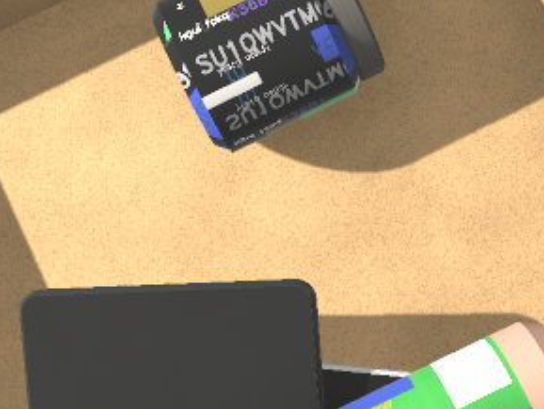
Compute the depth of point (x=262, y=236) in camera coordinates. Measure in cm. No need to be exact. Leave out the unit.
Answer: 80
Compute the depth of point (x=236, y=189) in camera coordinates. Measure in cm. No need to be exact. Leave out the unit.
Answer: 80
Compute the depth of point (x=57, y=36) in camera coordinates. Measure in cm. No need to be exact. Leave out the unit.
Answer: 83
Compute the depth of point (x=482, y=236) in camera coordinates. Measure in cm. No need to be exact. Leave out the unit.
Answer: 79
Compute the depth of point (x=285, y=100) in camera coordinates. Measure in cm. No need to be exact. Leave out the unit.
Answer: 74
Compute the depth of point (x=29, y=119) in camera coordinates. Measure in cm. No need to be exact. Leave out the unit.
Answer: 82
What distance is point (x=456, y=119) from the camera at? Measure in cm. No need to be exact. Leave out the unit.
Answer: 80
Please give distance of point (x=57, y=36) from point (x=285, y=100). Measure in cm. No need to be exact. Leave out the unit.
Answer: 16
